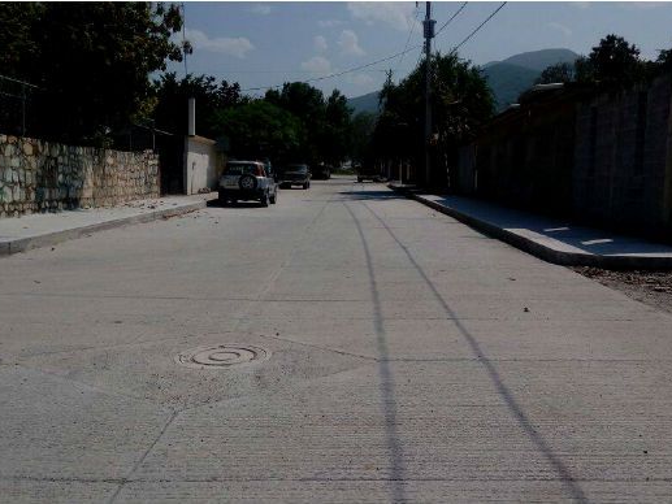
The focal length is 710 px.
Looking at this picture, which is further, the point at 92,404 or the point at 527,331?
the point at 527,331

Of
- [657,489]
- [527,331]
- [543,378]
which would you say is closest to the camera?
[657,489]

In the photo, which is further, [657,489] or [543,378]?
[543,378]

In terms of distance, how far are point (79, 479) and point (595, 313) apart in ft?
18.8

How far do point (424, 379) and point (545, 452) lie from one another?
4.56 ft

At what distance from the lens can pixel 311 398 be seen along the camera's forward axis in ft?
15.6

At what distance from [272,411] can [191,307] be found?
137 inches

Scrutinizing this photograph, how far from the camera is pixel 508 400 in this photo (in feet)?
15.3

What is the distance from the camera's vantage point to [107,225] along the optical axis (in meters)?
17.2

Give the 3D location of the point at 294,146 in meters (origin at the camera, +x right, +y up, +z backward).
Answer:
(-3.34, 8.51, -57.44)

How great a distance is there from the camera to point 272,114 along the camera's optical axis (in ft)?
179

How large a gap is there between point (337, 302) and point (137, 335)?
248 cm

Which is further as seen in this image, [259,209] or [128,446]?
[259,209]

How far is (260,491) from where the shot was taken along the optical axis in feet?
11.2

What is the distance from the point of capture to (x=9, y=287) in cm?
890

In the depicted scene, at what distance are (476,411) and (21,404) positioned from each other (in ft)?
9.44

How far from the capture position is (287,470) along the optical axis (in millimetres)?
3630

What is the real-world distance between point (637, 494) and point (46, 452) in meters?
3.01

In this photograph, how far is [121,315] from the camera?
732 cm

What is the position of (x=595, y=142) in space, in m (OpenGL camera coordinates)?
(6.05, 2.55, -16.51)

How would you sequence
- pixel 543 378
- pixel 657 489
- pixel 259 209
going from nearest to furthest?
pixel 657 489, pixel 543 378, pixel 259 209

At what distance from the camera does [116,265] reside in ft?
36.3

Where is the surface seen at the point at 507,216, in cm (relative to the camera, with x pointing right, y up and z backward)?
(503, 105, -2085)
